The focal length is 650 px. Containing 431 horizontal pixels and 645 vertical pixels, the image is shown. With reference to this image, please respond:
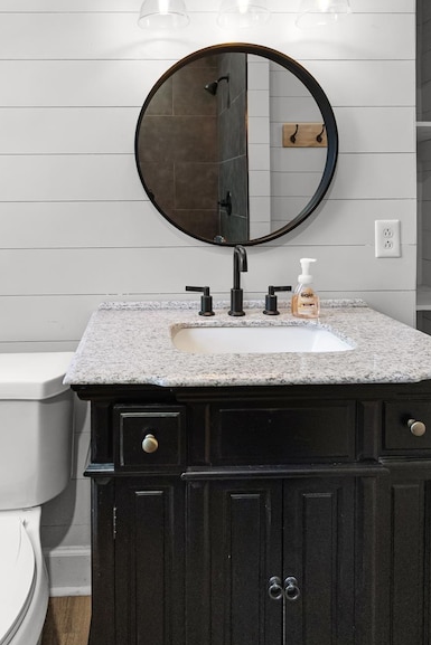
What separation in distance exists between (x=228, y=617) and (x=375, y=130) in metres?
1.47

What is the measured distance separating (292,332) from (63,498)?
3.05ft

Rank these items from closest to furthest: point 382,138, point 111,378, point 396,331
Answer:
1. point 111,378
2. point 396,331
3. point 382,138

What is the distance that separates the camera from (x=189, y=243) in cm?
204

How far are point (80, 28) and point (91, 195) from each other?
0.51 m

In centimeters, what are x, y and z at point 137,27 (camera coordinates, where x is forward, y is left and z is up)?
(192, 24, 91)

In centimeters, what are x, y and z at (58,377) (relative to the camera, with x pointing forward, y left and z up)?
(173, 42, -15)

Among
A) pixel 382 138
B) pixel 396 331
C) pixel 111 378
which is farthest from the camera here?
pixel 382 138

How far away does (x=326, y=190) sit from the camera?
6.77 ft

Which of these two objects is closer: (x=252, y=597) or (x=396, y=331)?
(x=252, y=597)

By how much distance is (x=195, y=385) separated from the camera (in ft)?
4.15

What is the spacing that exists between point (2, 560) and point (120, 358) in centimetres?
54

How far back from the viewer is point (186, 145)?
1982 mm

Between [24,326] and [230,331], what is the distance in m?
0.67

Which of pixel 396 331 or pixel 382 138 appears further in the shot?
pixel 382 138

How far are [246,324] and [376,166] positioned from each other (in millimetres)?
703

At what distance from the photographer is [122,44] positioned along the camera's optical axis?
1.93 m

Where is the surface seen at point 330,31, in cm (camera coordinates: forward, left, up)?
(201, -36, 91)

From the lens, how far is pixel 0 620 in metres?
1.25

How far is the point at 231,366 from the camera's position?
1347 mm

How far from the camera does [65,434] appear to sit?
1.83m

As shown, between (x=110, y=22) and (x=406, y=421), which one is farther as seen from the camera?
(x=110, y=22)

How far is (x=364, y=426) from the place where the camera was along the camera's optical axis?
4.60 feet
